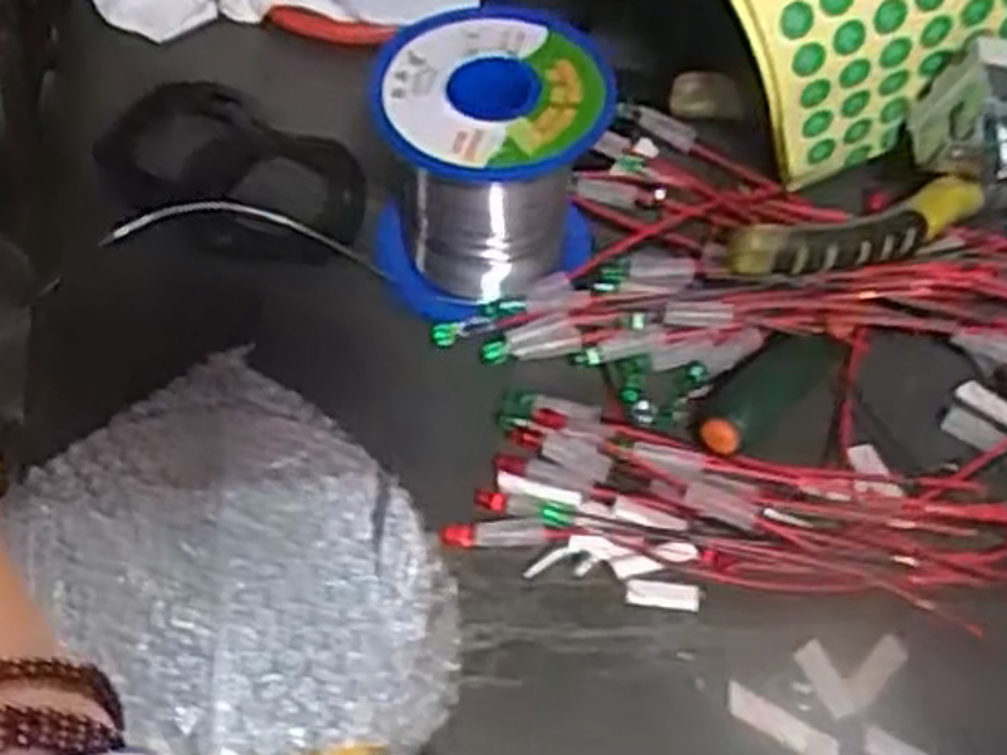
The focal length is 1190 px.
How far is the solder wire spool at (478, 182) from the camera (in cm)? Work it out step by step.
Edge pixels: (464, 7), (464, 320)
True span ≈ 9.1 cm
Apparent span = 320 - 7 = 313 px
Depth = focal length * true span / apparent span = 1190 * 9.1 / 313 = 34.6 cm
